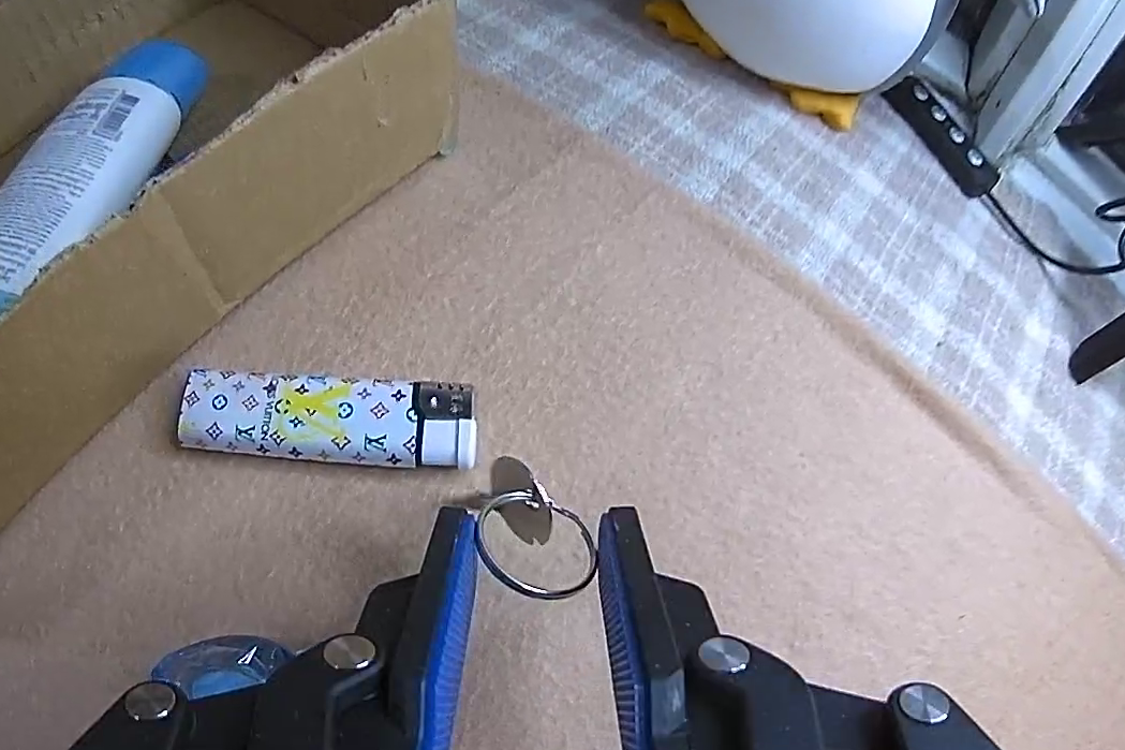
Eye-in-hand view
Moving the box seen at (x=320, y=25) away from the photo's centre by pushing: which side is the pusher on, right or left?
right
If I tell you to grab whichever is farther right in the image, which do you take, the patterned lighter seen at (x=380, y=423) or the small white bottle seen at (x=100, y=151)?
the patterned lighter
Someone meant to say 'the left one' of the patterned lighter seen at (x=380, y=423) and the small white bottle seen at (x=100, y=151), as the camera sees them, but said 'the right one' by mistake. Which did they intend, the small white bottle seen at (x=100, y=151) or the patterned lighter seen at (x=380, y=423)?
the small white bottle
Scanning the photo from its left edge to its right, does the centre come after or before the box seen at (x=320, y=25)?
after
